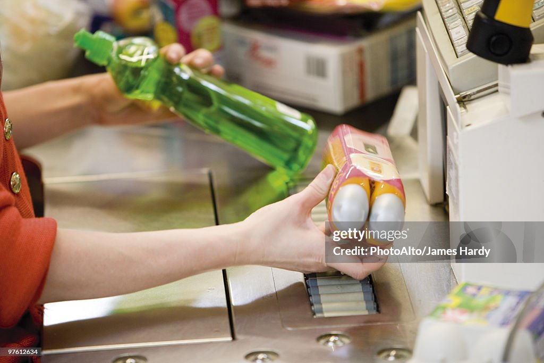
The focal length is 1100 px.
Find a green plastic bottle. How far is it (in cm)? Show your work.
Position in the image: (206, 99)
Edge pixels: (74, 38), (312, 152)
Apparent span = √((312 - 74)² + (152 - 38)²) = 264 px
Physical span ≈ 28.9 cm
Depth = focal length · physical span / apparent span = 1100 · 28.9 / 264 = 120.4 cm
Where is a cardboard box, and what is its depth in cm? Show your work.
Position in the image: (320, 64)
Edge pixels: (224, 61), (415, 67)
Apparent span = √((415 - 224)² + (67 - 61)²) = 191 px
Physical span ≈ 24.0 cm
Depth = focal length · physical span / apparent span = 1100 · 24.0 / 191 = 138.2 cm
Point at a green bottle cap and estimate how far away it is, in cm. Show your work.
Position in the image: (95, 45)
Edge pixels: (75, 33), (110, 55)
Apparent span = √((110 - 75)² + (55 - 33)²) = 41 px
Physical span ≈ 4.3 cm
Depth = focal length · physical span / apparent span = 1100 · 4.3 / 41 = 115.4 cm
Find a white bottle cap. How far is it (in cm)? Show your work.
Position in the image: (349, 207)
Edge pixels: (345, 230), (355, 184)
Apparent span = √((355 - 345)² + (230 - 184)²) = 47 px
Physical span ≈ 3.9 cm
Depth = focal length · physical span / apparent span = 1100 · 3.9 / 47 = 91.3 cm
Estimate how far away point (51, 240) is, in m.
0.917
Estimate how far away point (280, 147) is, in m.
1.203
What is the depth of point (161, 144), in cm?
135.0
